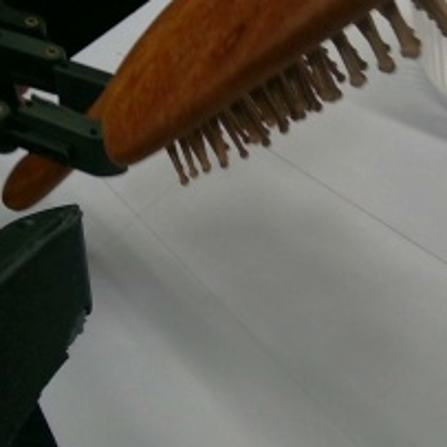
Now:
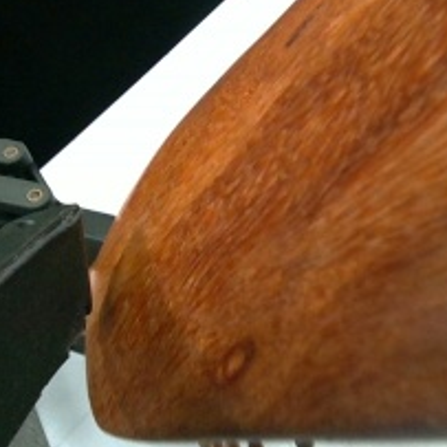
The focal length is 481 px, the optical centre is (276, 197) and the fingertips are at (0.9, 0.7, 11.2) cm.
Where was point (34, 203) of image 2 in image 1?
[50, 57]
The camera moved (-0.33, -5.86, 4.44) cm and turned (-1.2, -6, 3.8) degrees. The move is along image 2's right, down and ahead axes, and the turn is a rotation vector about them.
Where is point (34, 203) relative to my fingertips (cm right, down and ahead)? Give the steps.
Same point in image 1: (50, 57)
Lens distortion: small
Corrected for the turn = (50, 57) rotated by (1.2, 6, -3.8) degrees = (99, 65)
Shift in y = 65 - 203 = -138 px
Pixels from centre = 65 - 197 = -132 px
Depth = (focal length × move down - pixels from centre × move ahead) / shift = (481 × (-5.86) - (-132) × 4.44) / (-138) = (-2818.66 - (-586.08)) / (-138) = -2232.58 / (-138) = 16.2 cm
Right of the camera = (x - centre x) × depth / focal length = (34 - 276) × 16.2 / 481 = -8.2 cm
Down from the camera = (y - centre y) × depth / focal length = (203 - 197) × 16.2 / 481 = 0.2 cm
Offset = (right, down, depth) - fingertips = (-8.2, 0.2, 16.2) - (0.9, 0.7, 11.2) = (-9.1, -0.5, 5.0) cm
Would closing now pinch that exact spot? no
